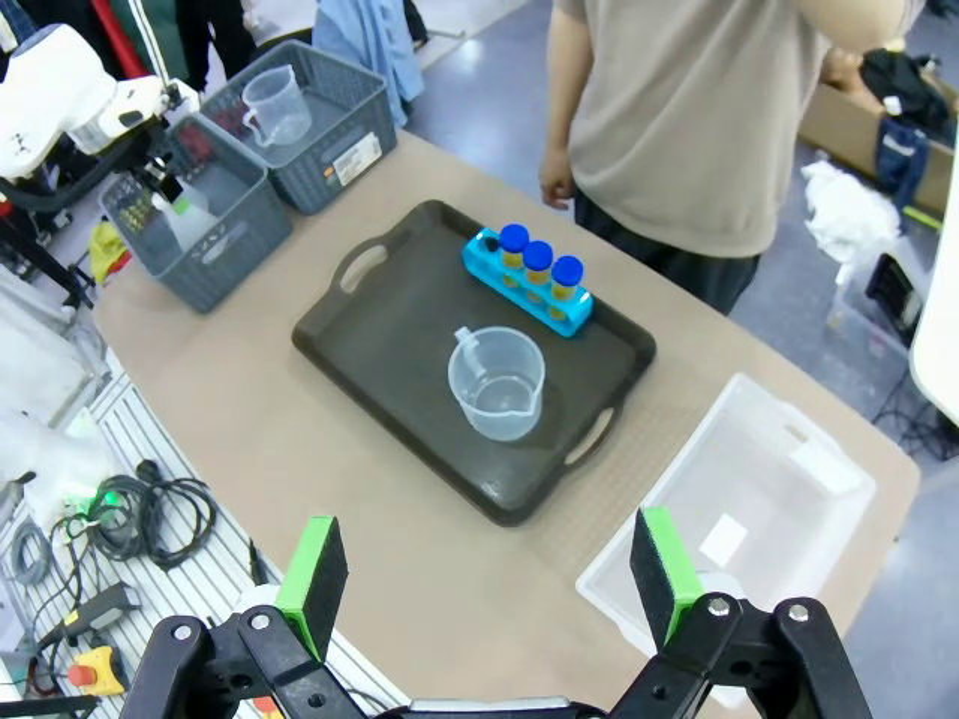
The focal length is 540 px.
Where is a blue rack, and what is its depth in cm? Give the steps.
Location: (481, 253)
Edges: (469, 242), (585, 320)
Apparent size = √((585 - 469)² + (320 - 242)²) = 140 px
Real size ≈ 17.4 cm
Depth = focal length × real size / apparent size = 540 × 17.4 / 140 = 67.1 cm
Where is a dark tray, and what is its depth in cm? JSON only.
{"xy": [381, 337], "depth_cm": 69.6}
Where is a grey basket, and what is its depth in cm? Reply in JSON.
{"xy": [310, 171], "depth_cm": 72.8}
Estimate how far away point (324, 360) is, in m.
0.68
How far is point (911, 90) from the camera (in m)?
1.42
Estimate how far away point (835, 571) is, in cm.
51.1
